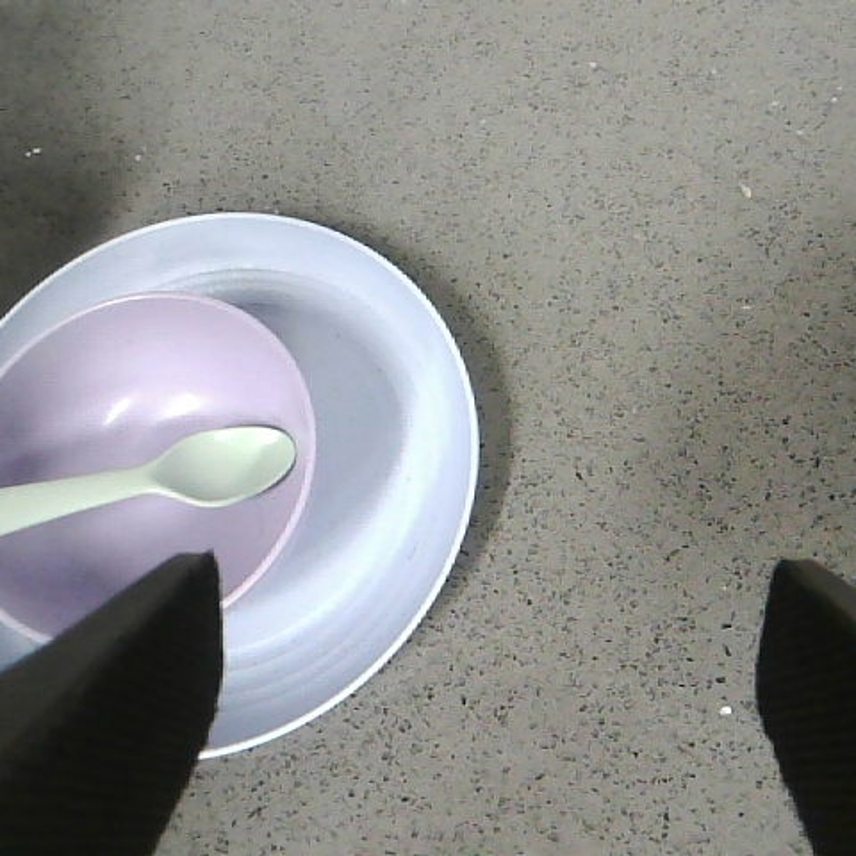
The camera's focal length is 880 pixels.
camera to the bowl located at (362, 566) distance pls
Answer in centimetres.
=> Approximately 35 centimeters
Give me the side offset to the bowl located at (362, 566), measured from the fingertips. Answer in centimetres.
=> Left by 5 centimeters
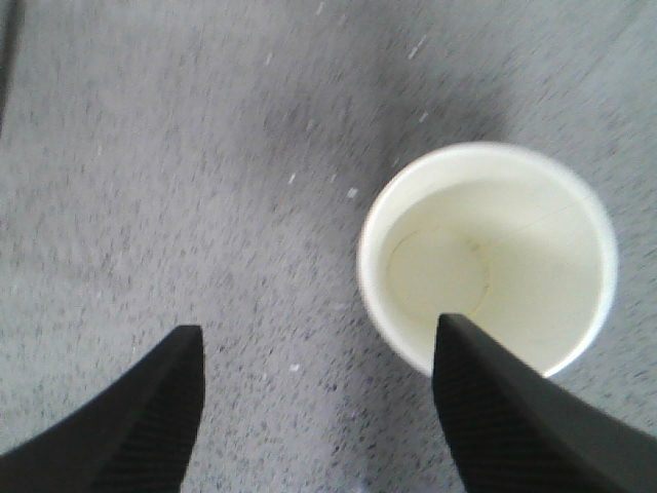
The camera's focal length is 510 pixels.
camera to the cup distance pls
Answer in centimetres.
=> Approximately 28 centimeters
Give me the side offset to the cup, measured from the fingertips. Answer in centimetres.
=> Right by 9 centimeters
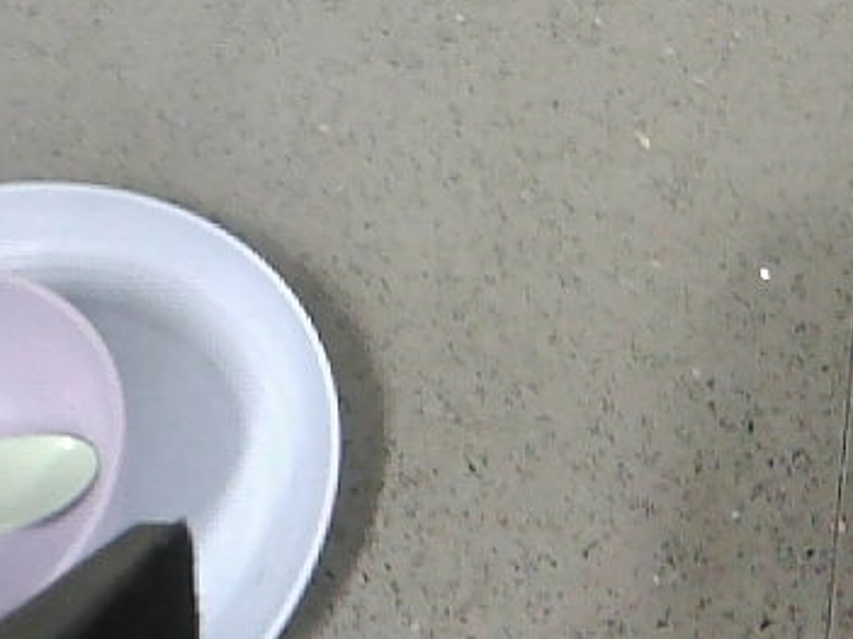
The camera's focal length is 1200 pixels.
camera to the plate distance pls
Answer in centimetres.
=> Approximately 42 centimeters
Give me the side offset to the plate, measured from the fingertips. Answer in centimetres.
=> Left by 12 centimeters
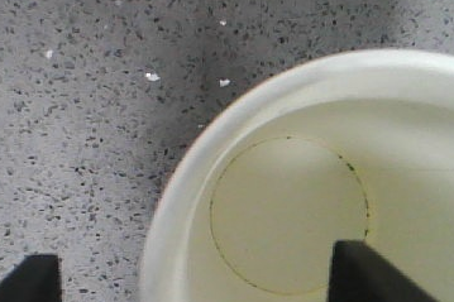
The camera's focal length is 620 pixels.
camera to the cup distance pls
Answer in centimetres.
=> Approximately 16 centimeters
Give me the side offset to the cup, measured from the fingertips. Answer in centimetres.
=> Right by 6 centimeters
